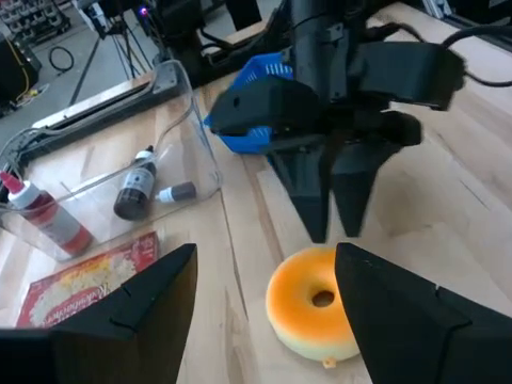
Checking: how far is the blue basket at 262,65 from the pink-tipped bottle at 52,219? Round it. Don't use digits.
thirty-three centimetres

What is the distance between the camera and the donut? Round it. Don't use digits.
twenty-four centimetres

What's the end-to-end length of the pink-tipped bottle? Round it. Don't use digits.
twelve centimetres

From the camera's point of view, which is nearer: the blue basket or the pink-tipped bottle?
the pink-tipped bottle

